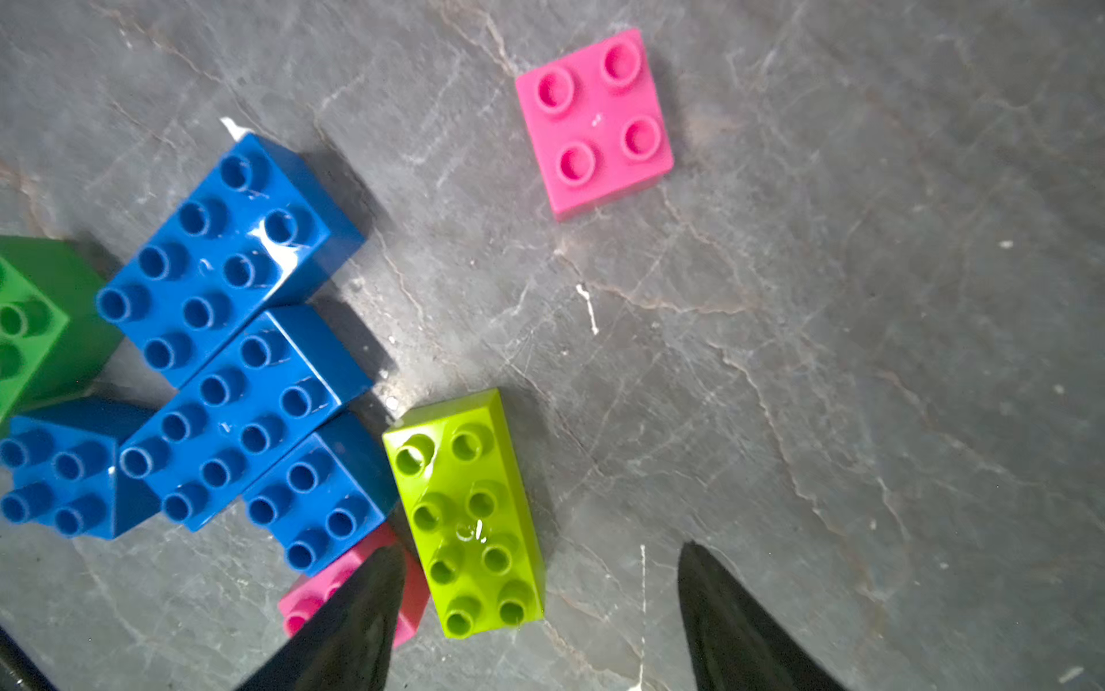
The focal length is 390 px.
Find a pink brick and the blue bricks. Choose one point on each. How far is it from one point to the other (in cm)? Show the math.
Pink brick: pixel (595, 120), depth ≈ 9.6 cm
Blue bricks: pixel (240, 258), depth ≈ 9.9 cm
Difference in the image plane ≈ 9.5 cm
Depth difference = 9.9 − 9.6 = 0.3 cm
Distance = √(difference in the image plane² + depth difference²) = √(9.5² + 0.3²) = 9.5 cm
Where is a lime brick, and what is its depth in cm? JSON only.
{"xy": [472, 515], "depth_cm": 10.7}
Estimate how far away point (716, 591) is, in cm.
8.0
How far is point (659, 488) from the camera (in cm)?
12.9
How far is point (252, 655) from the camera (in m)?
0.145
